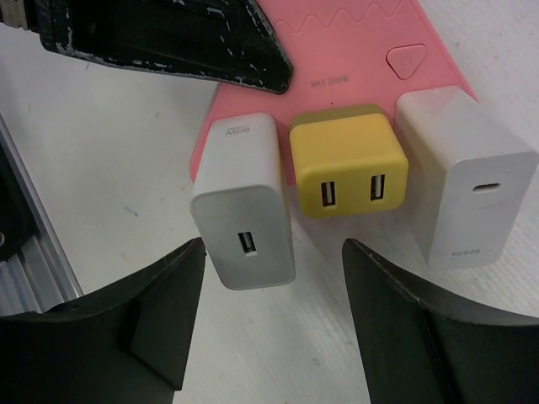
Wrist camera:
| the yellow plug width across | 3.8 cm |
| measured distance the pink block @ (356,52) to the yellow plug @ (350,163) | 5.0 cm |
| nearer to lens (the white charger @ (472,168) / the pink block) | the white charger |
